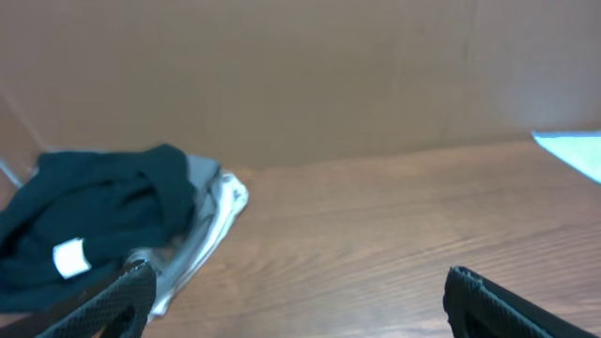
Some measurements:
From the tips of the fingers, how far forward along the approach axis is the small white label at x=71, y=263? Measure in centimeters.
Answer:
17.5 centimeters.
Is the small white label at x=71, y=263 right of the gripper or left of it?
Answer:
Left.
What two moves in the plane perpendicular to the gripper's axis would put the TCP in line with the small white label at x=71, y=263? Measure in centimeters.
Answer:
Left: 24.6 centimeters, down: 16.0 centimeters.
